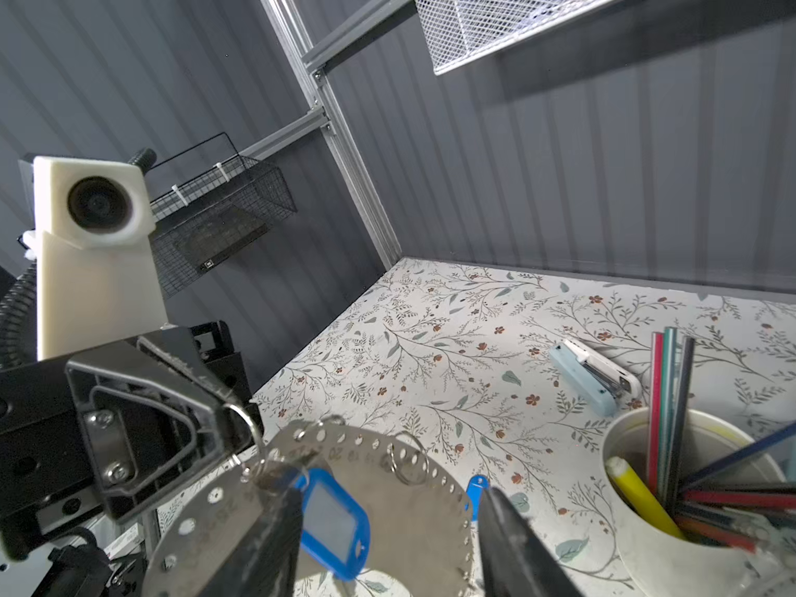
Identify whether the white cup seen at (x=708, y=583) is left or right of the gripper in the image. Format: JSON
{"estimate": "right"}

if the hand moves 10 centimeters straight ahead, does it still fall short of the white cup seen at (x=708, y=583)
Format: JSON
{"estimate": false}

